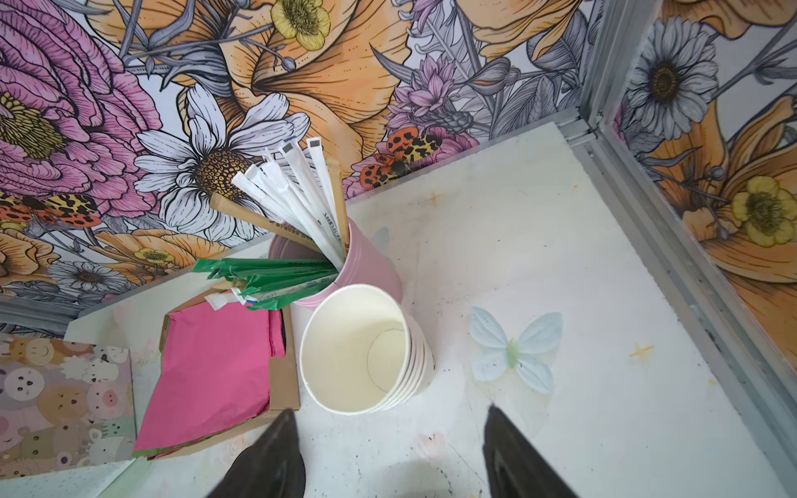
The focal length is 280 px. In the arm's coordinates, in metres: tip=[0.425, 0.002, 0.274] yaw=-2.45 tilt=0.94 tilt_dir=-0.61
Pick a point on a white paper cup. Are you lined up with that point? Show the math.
White paper cup: pixel (345, 345)
Going straight down, the gripper lands at: (473, 405)
Offset right in the image: about -0.103 m
Offset up in the image: about 0.050 m
Image right, in the arm's axes = (cos(yaw), sin(yaw)) = (cos(-2.45), sin(-2.45)) = (-0.770, -0.638)
Image up, in the arm's axes = (-sin(yaw), cos(yaw)) = (0.638, -0.770)
Move = offset right * image right + offset up * image up = -0.103 * (-0.770, -0.638) + 0.050 * (0.638, -0.770) = (0.111, 0.027) m
Target = tip + move = (0.425, 0.002) + (0.111, 0.027) = (0.536, 0.029) m
Length of the move = sqrt(0.111^2 + 0.027^2) = 0.114 m
Lined up (within 0.02 m)? 0.114 >= 0.02, so no
